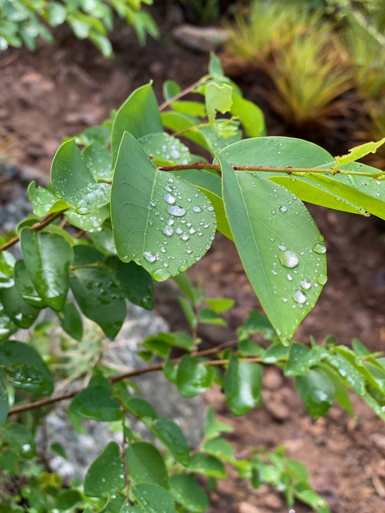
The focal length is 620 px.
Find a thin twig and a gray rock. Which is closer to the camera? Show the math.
Thin twig: pixel (111, 380), depth ≈ 38.1 cm
Gray rock: pixel (149, 390), depth ≈ 67.4 cm
Compare the depths: 38.1 < 67.4
Closer: thin twig
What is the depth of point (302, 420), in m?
0.758
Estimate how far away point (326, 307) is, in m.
0.920
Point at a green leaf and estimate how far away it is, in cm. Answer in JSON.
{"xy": [286, 247], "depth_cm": 22.2}
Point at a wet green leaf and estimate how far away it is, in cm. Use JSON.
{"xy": [106, 472], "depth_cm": 30.5}
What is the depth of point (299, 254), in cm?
22.2
